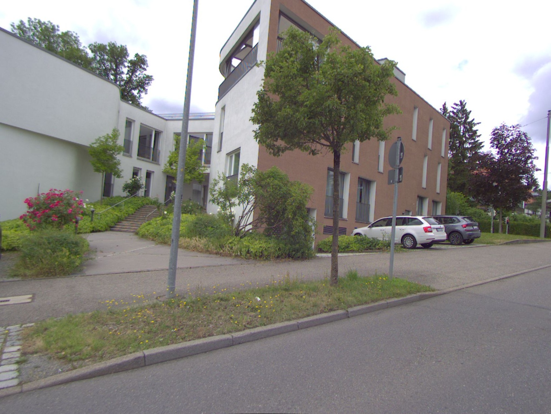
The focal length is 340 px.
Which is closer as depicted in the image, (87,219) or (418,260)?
(418,260)

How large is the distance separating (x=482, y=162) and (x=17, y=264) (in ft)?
93.1

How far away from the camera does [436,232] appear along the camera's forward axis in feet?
49.1

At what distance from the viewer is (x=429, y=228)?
48.3 feet

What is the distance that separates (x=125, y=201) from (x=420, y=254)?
16608mm

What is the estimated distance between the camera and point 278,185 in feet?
35.6

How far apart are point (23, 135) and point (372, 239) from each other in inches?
685

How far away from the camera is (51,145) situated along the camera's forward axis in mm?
17834

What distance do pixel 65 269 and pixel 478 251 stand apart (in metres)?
14.5

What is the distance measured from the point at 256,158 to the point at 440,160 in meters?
22.3

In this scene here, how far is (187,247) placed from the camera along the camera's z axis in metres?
11.1

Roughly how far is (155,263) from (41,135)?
1324 centimetres

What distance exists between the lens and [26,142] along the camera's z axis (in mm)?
16633

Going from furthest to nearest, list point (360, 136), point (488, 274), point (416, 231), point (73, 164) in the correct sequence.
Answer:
point (73, 164)
point (416, 231)
point (488, 274)
point (360, 136)

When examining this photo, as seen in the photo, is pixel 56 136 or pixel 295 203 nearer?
pixel 295 203

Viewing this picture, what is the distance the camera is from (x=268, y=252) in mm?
10340

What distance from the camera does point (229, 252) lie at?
1047 centimetres

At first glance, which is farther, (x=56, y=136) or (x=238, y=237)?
(x=56, y=136)

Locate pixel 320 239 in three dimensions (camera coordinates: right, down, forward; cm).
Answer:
(232, 160, 1744)

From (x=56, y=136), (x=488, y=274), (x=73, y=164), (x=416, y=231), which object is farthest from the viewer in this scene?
(x=73, y=164)

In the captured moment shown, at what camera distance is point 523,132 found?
23783mm

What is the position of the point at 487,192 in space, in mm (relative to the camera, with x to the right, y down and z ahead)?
(15387, -990, 24944)

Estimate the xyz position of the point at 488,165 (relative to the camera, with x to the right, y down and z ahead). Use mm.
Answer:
(16159, -3001, 26139)
